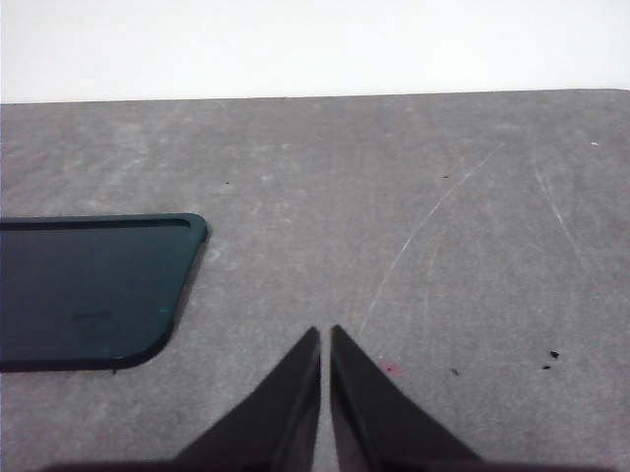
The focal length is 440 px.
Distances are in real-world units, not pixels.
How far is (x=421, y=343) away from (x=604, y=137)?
0.42 meters

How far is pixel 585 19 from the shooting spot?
625 mm

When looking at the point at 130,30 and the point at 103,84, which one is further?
the point at 103,84

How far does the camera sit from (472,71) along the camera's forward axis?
2.171 ft

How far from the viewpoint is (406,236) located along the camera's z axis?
0.36 m

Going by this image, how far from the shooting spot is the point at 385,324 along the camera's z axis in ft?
0.93

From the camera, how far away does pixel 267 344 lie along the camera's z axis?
27.1 cm

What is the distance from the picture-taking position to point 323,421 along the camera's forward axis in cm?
22.8

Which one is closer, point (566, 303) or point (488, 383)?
point (488, 383)

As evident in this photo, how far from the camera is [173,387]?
246 mm

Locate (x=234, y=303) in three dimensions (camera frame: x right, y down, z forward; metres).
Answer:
(-0.060, 0.047, 0.302)

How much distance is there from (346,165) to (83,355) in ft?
1.02

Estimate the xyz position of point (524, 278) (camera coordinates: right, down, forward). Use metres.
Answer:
(0.144, 0.031, 0.318)

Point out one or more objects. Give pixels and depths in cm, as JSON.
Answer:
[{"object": "dark tray", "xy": [88, 291], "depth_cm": 31.0}]

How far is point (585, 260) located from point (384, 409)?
317mm

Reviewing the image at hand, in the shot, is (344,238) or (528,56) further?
(528,56)

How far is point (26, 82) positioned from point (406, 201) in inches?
23.70

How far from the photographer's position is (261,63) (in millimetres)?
649
